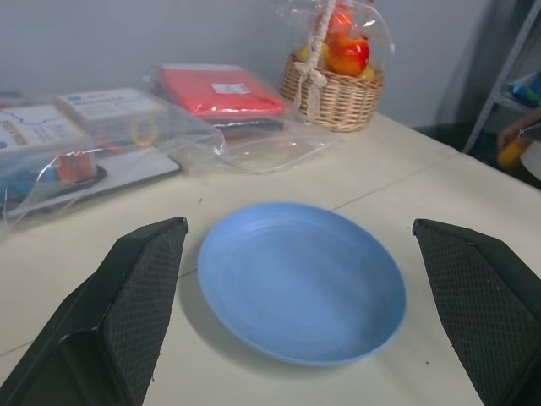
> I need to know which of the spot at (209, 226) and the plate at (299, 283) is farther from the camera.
the spot at (209, 226)
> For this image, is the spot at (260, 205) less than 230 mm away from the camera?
no
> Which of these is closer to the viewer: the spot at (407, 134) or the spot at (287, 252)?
the spot at (287, 252)
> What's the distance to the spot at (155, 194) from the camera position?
around 395 mm
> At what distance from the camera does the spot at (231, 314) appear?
around 267 mm
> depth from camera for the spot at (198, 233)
around 349 mm
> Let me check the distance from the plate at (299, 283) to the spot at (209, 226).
around 118 mm
